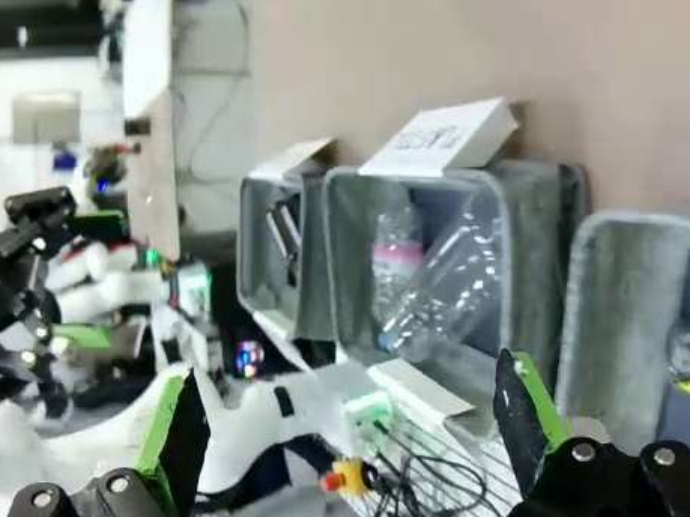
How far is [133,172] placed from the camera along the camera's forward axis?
2.313m

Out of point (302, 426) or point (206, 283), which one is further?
point (206, 283)

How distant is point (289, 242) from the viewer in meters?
0.844

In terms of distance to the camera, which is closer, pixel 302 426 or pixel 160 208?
pixel 302 426

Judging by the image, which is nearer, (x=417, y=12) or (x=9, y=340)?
(x=9, y=340)

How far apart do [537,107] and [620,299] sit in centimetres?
19.4

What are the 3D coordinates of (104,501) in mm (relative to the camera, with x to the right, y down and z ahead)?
(-46, 48, 93)

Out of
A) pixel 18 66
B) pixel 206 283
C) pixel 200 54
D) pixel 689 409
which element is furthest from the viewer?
pixel 18 66

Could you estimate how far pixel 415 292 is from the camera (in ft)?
1.907

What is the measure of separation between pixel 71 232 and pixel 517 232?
33.3cm

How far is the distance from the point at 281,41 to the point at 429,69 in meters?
0.421

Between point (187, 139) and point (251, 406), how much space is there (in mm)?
2345

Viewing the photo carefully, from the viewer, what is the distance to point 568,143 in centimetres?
43.0

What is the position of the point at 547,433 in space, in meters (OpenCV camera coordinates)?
(0.044, 0.038, 0.109)

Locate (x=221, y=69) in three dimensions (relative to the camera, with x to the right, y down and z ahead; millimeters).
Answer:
(-689, -1060, 2907)

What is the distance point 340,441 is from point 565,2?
795mm

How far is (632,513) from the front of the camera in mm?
91

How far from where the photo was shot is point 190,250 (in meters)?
2.131

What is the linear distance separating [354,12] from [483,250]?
39.1 centimetres

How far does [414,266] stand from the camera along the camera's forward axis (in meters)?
0.589

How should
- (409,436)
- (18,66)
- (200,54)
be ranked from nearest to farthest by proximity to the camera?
(409,436)
(200,54)
(18,66)

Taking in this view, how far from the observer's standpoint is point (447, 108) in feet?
1.676

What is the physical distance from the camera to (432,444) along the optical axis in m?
0.853
